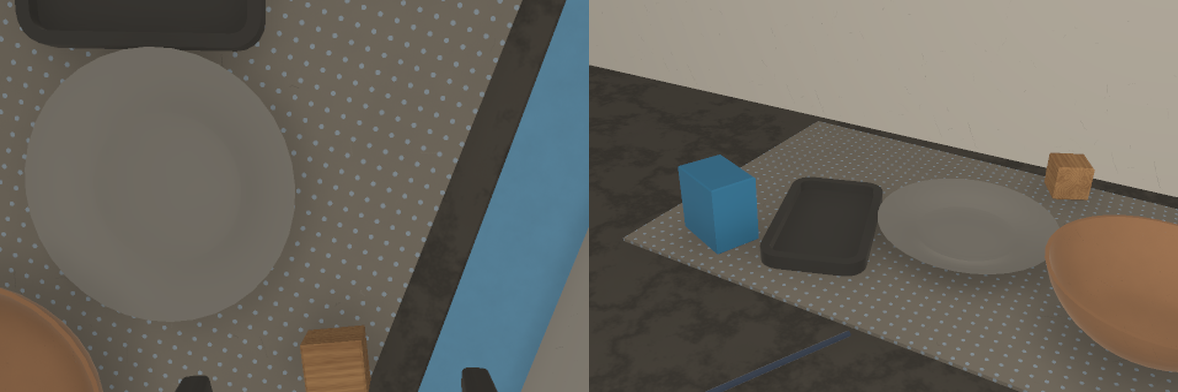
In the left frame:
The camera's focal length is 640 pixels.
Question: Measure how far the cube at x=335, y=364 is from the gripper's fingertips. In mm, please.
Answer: About 234 mm.

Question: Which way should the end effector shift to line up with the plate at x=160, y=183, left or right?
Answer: Left.

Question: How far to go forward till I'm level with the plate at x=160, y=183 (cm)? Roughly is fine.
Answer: About 25 cm.

